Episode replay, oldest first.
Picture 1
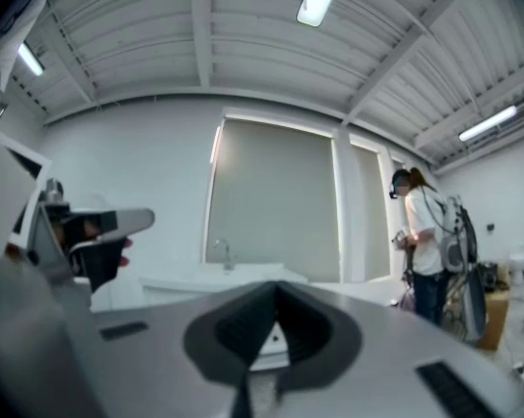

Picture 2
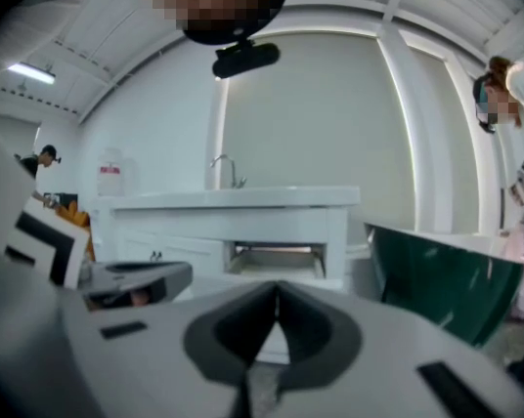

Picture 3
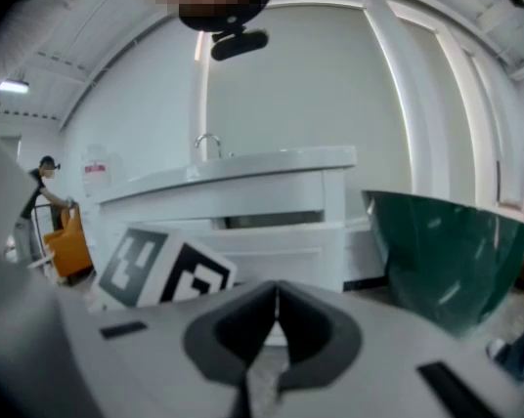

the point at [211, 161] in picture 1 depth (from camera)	146 centimetres
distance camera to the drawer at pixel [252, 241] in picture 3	22 centimetres
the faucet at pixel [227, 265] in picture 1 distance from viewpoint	120 centimetres
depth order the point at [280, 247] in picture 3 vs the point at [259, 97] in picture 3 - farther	the point at [259, 97] in picture 3
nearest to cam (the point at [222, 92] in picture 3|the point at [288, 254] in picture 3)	the point at [288, 254] in picture 3
